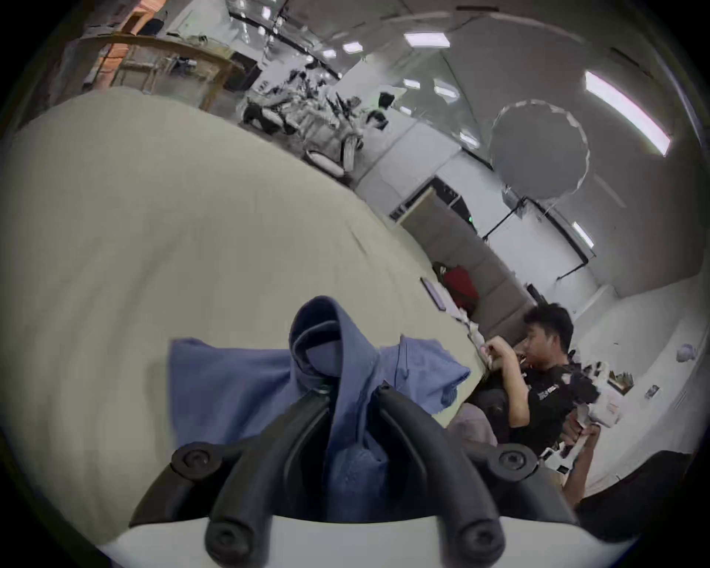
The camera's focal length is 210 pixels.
Input: If I'm looking through this camera, how far away is the spot at pixel <492, 213>? Measure in mm. Answer in JSON.
Output: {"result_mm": 5979}
Input: Pick the nearer of the spot at pixel <184, 317> and the spot at pixel <369, 212>. Answer in JSON.
Output: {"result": "spot at pixel <184, 317>"}
Input: depth from camera for the spot at pixel <355, 176>
Measure in mm. Answer in JSON.
Output: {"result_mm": 3463}
Input: which one closer to camera, the spot at pixel <183, 291> or the spot at pixel <515, 383>? Answer in JSON.
Output: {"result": "spot at pixel <183, 291>"}
Input: Give me the depth of the spot at pixel <328, 172>. Measure in mm. Answer in JSON.
Output: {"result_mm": 2292}
Input: How far off is the spot at pixel <515, 383> from the spot at pixel <369, 212>? Measure in mm. Answer in JSON.
Output: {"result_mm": 992}
Input: Please compute the straight-line distance between the spot at pixel <492, 213> and the spot at pixel <355, 176>. Measure in mm. Answer in JSON.
Output: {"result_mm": 5370}
